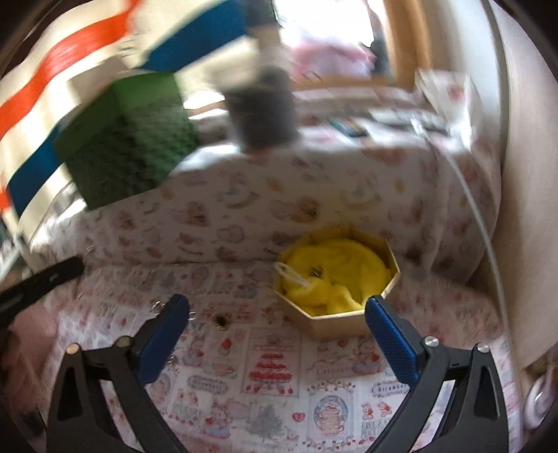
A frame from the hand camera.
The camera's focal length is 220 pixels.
Question: How much distance separates the camera from the spot at <119, 271> in cm?
Answer: 32.0 cm

Question: How much distance separates the camera from the spot at <226, 194> in cm?
Answer: 22.3 cm

Question: How much distance separates the camera from the spot at <213, 364> in cm?
Answer: 17.7 cm

Question: How much distance separates the camera from the spot at <399, 393> in cm?
Answer: 12.2 cm

Question: How much distance separates the camera from the spot at <259, 76> in cm?
Answer: 15.5 cm

Question: How much distance separates the camera from the spot at <392, 108> in cm?
Answer: 22.5 cm

Question: Tell me the distance between the camera and the spot at <170, 233>. In cm, please.
Answer: 27.1 cm

